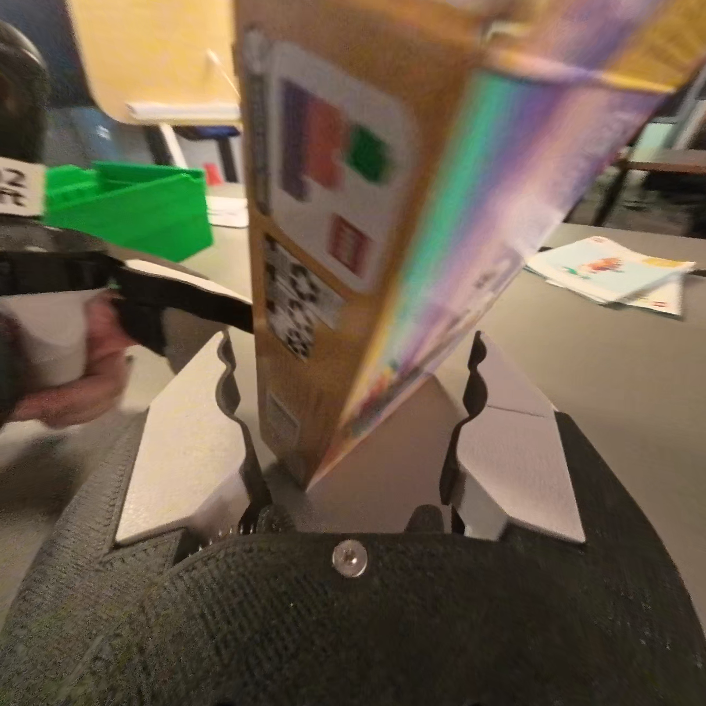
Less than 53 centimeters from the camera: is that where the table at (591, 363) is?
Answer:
yes
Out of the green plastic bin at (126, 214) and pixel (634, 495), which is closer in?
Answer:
pixel (634, 495)
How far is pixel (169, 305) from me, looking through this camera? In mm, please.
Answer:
around 157 millimeters
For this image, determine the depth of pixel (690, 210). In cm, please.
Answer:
around 326 centimeters
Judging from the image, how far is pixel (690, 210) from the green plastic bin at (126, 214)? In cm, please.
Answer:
around 513 centimeters
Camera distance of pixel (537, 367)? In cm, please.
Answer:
around 26 centimeters
